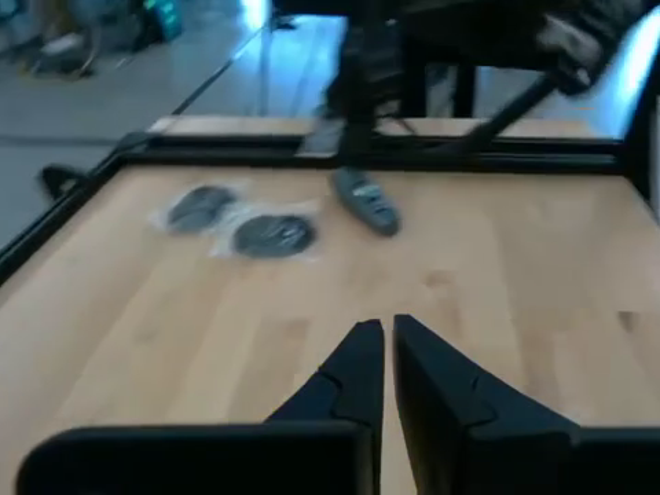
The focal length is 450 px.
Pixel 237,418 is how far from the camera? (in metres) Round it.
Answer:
0.35 m
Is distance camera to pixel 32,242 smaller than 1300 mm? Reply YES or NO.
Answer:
YES
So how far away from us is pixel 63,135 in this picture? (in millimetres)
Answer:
3096 mm
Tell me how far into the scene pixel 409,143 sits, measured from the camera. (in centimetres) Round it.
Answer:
65 cm
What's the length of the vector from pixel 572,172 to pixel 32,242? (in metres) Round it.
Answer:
0.69 m
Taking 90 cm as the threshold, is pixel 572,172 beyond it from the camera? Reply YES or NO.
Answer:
NO
